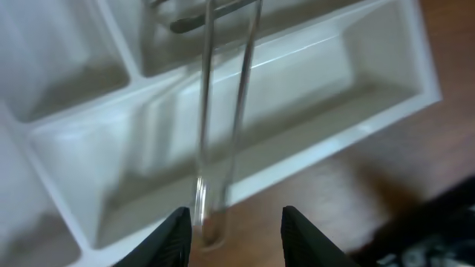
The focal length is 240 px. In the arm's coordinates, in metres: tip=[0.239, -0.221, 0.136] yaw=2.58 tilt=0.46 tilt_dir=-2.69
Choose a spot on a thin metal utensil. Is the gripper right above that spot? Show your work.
Thin metal utensil: at (204, 111)
Going straight down, the gripper lands at: (199, 158)
Error right in the picture ≈ 0.005 m
Error up in the picture ≈ 0.045 m
Picture right, in the arm's axes = (cos(yaw), sin(yaw)) = (cos(2.58), sin(2.58)) = (-0.846, 0.533)
Picture up, in the arm's axes = (-sin(yaw), cos(yaw)) = (-0.533, -0.846)
Move = error right × picture right + error up × picture up = 0.005 × (-0.846, 0.533) + 0.045 × (-0.533, -0.846) = (-0.028, -0.035) m
New position = tip + move = (0.239, -0.221) + (-0.028, -0.035) = (0.211, -0.256) m
Distance to move = √((-0.028)² + (-0.035)²) = 0.045 m
Lined up (within 0.02 m)? 0.045 ≥ 0.02, so no
